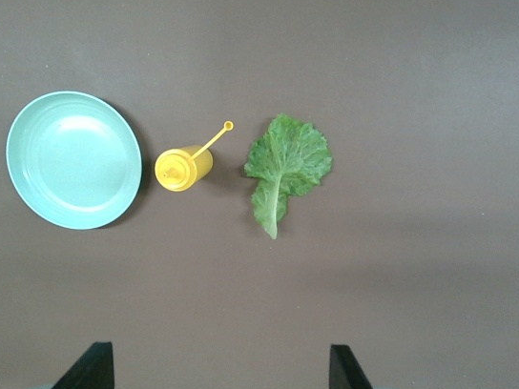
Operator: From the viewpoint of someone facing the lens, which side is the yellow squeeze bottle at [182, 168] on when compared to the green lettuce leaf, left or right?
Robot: right
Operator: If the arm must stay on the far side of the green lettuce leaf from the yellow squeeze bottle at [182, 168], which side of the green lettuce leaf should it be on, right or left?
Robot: right
